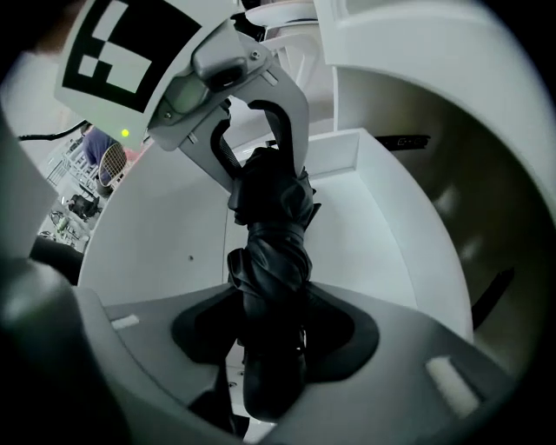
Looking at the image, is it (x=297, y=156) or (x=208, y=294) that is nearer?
(x=208, y=294)

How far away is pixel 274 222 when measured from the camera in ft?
0.346

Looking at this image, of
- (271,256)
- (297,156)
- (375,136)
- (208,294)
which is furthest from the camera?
(375,136)

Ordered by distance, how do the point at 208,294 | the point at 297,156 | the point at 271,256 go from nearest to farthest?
the point at 208,294 < the point at 271,256 < the point at 297,156

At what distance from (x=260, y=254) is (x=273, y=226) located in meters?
0.024

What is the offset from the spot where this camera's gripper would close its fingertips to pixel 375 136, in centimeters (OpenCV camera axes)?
(21.1, -22.2, 9.9)

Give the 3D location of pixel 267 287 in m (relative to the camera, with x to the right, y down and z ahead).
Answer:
(-0.006, 0.045, 0.081)

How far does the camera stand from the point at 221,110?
7.2 cm

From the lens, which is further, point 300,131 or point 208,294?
point 300,131

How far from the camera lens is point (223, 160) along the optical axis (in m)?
0.105

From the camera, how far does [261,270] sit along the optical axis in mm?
88

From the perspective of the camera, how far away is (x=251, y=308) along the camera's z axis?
7.8 cm

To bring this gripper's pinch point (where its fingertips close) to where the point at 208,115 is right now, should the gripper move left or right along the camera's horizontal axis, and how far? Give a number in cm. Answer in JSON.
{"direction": "left", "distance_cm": 4.0}

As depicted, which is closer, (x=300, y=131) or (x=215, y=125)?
(x=215, y=125)

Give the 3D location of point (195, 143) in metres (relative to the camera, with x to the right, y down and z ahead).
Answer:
(-0.061, -0.056, 0.082)

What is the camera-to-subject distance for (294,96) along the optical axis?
0.077 meters

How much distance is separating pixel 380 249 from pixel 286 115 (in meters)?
0.223

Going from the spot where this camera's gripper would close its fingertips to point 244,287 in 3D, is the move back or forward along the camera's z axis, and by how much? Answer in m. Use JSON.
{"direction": "back", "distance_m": 0.024}

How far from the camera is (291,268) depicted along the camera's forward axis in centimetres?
8.6

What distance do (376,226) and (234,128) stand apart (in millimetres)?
416

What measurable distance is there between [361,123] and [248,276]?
301 mm

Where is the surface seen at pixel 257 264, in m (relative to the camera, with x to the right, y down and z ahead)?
(-0.013, 0.033, 0.091)

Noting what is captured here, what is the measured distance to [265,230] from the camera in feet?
0.338

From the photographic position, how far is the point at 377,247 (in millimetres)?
178

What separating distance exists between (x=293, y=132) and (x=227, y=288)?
0.131 meters

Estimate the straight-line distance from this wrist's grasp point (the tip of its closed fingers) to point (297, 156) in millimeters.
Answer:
117

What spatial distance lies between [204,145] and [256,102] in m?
0.050
